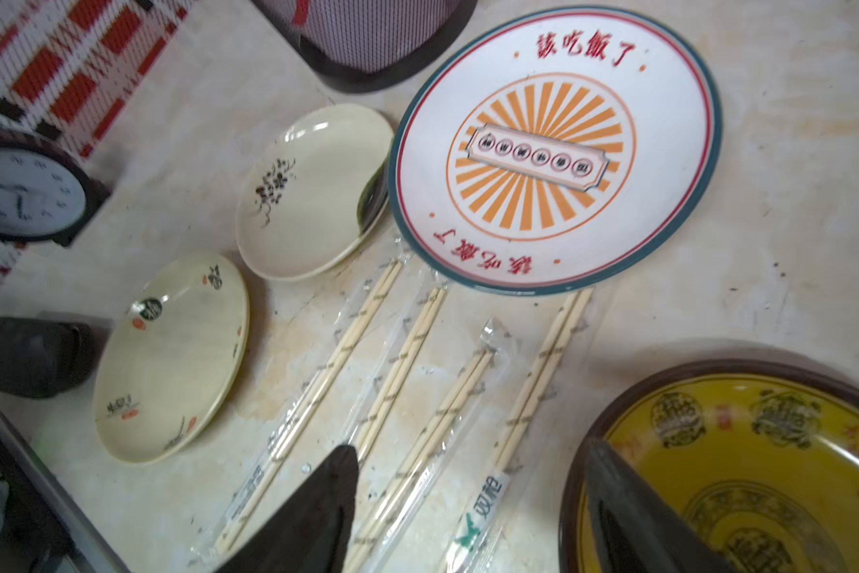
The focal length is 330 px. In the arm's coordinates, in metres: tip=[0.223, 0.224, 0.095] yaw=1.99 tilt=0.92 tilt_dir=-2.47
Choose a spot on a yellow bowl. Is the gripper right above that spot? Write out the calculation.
Yellow bowl: at (753, 452)
Going straight down, the gripper lands at: (521, 458)
Offset right in the image ≈ 0.103 m
Offset up in the image ≈ 0.005 m
Image right, in the arm's axes = (cos(yaw), sin(yaw)) = (cos(1.99), sin(1.99)) = (-0.407, 0.913)
Image up, in the arm's axes = (-sin(yaw), cos(yaw)) = (-0.913, -0.407)
Move = offset right * image right + offset up * image up = 0.103 * (-0.407, 0.913) + 0.005 * (-0.913, -0.407) = (-0.046, 0.092) m
New position = tip + move = (0.223, 0.224) + (-0.046, 0.092) = (0.177, 0.316) m
Length of the move = sqrt((-0.046)^2 + 0.092^2) = 0.103 m
Lined up (within 0.02 m)? 0.103 >= 0.02, so no
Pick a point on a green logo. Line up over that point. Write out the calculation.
Green logo: at (471, 534)
Going straight down, the gripper lands at: (521, 458)
Offset right in the image ≈ -0.028 m
Offset up in the image ≈ -0.033 m
Image right, in the arm's axes = (cos(yaw), sin(yaw)) = (cos(1.99), sin(1.99)) = (-0.407, 0.913)
Image up, in the arm's axes = (-sin(yaw), cos(yaw)) = (-0.913, -0.407)
Move = offset right * image right + offset up * image up = -0.028 * (-0.407, 0.913) + (-0.033) * (-0.913, -0.407) = (0.042, -0.012) m
New position = tip + move = (0.223, 0.224) + (0.042, -0.012) = (0.265, 0.212) m
Length of the move = sqrt(0.042^2 + (-0.012)^2) = 0.044 m
Lined up to begin with (within 0.02 m)? 0.044 >= 0.02, so no
